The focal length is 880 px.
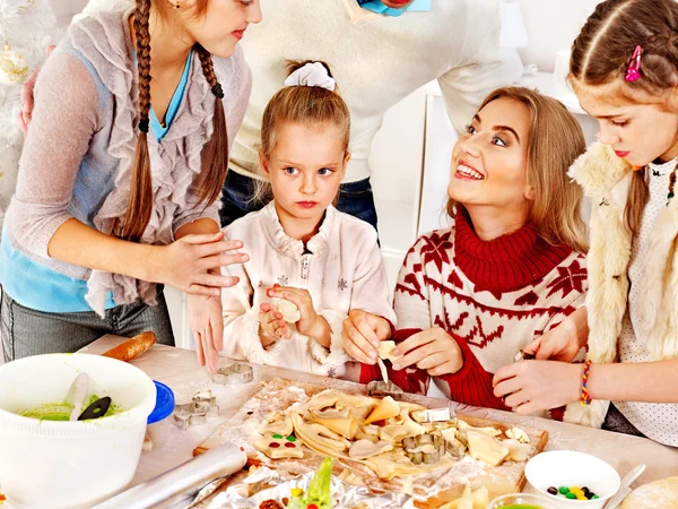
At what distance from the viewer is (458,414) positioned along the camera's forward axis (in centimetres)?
153

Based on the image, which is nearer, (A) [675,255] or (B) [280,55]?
(A) [675,255]

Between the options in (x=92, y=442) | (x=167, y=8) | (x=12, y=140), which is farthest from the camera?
(x=12, y=140)

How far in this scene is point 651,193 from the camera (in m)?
1.48

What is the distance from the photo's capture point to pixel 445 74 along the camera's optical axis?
1.65 m

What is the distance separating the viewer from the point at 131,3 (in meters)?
1.56

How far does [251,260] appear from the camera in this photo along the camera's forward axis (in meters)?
1.77

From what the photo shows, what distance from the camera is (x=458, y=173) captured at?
1652 millimetres

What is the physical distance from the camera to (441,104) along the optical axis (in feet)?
5.47

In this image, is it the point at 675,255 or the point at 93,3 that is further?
the point at 93,3

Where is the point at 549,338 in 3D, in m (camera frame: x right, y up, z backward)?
(0.39, -0.15, -1.61)

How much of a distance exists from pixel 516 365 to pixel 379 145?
0.50 metres

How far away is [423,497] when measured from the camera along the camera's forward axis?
1264 millimetres

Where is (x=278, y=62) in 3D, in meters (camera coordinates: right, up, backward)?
(-0.12, 0.37, -1.71)

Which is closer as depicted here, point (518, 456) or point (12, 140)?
point (518, 456)

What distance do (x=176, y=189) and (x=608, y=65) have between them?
81 cm

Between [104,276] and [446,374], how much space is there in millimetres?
679

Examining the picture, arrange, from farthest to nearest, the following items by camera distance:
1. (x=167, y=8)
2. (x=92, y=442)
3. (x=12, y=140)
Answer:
(x=12, y=140) > (x=167, y=8) > (x=92, y=442)

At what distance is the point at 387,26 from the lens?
1646 millimetres

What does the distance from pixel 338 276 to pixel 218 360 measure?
0.29 m

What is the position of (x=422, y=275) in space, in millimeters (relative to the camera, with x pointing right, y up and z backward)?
(165, -42, -1750)

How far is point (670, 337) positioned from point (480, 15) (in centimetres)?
66

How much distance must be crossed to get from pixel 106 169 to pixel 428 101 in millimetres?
611
